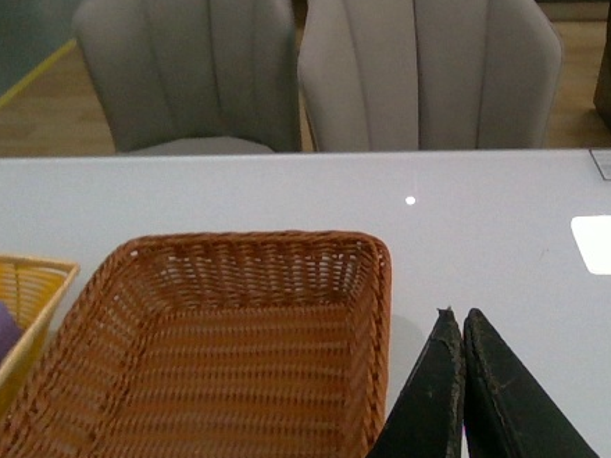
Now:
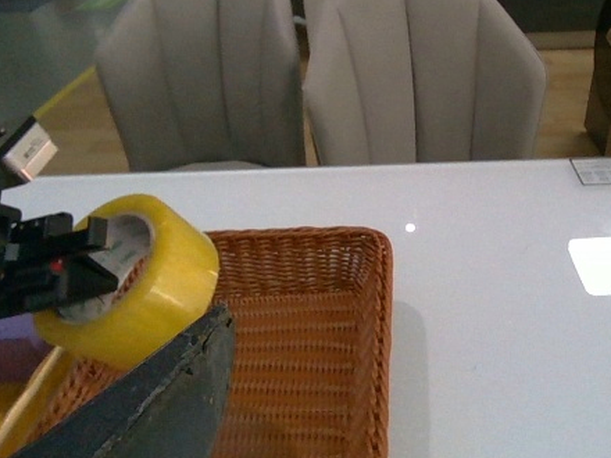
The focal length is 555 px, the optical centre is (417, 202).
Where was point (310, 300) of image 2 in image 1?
[297, 314]
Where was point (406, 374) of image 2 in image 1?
hidden
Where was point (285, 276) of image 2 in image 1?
[268, 286]
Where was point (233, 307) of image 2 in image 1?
[209, 321]
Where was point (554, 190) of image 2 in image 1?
[572, 185]
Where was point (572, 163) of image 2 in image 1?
[592, 154]
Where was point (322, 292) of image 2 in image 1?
[311, 304]
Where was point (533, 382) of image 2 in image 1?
hidden
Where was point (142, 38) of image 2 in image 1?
[124, 3]
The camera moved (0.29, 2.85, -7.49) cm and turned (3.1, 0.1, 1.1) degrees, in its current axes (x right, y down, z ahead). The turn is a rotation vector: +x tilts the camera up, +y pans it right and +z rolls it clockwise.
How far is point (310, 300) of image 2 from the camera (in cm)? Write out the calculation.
In image 1: (297, 314)
Lens distortion: small
With the camera's turn undone = (297, 314) rotated by (-3.1, -0.1, -1.1) degrees = (297, 348)
Disparity in y = 348 − 300 = 48 px
Pixels from centre = 348 − 202 = 146 px
Depth = (focal length × move down − pixels from centre × move ahead) ÷ disparity = (555 × 2.85 − 146 × (-7.49)) ÷ 48 = (1581.75 − (-1093.54)) ÷ 48 = 2675.29 ÷ 48 = 55.7 cm
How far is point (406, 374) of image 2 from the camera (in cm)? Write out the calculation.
In image 1: hidden, so can't triangulate
Depth ≈ 49.9 cm
